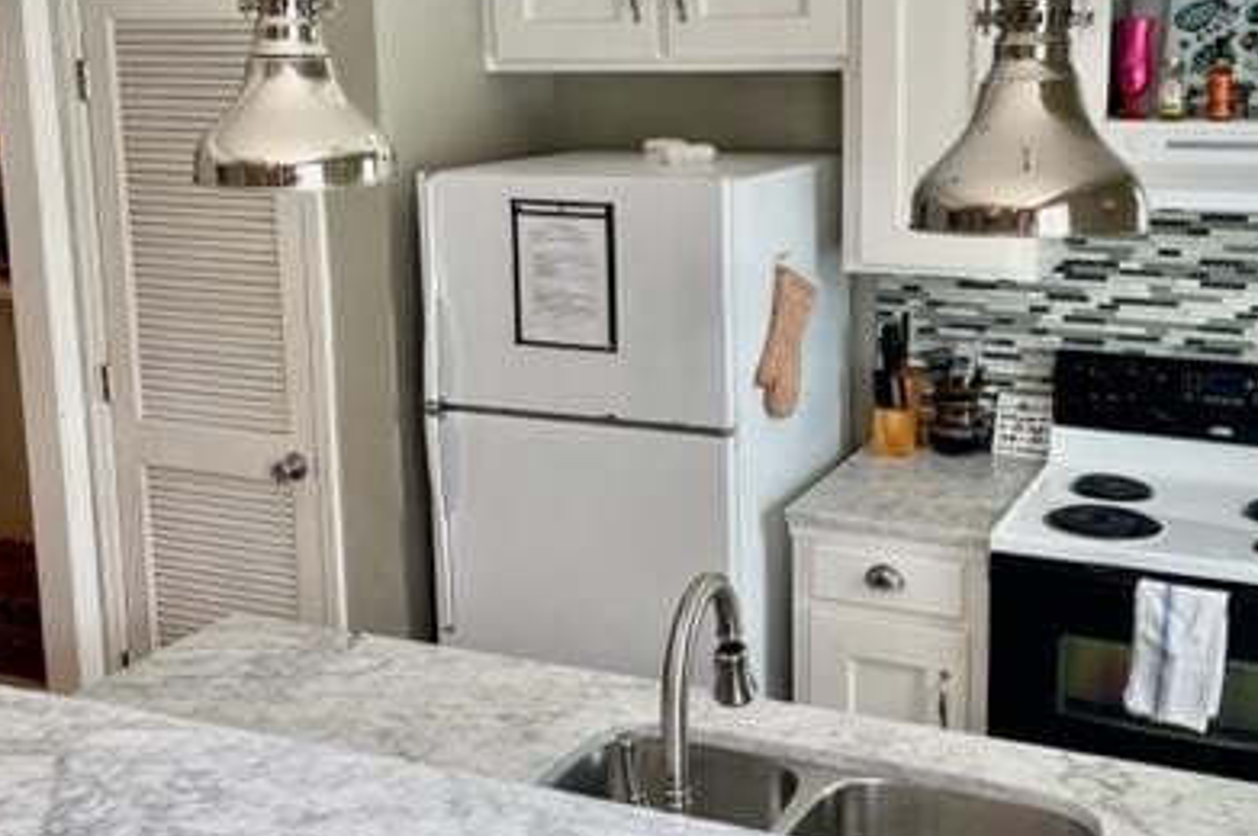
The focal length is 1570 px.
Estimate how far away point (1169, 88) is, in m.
3.068
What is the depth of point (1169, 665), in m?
2.713
